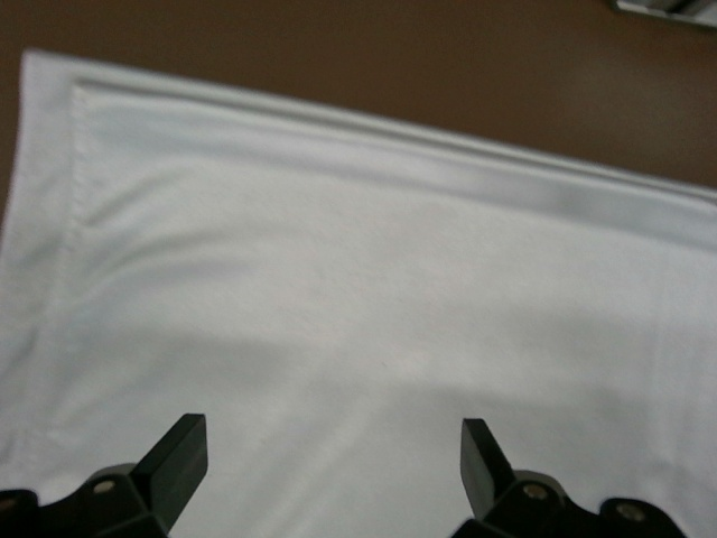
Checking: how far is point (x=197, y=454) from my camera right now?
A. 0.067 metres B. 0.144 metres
B
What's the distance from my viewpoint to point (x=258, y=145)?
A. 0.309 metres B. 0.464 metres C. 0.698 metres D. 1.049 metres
A
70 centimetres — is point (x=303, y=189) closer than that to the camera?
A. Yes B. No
A
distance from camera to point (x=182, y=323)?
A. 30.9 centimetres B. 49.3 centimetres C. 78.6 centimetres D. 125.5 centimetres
A
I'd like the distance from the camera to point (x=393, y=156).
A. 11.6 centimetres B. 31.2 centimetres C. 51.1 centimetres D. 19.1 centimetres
B
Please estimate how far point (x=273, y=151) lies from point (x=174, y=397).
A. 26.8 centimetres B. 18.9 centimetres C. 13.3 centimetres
B
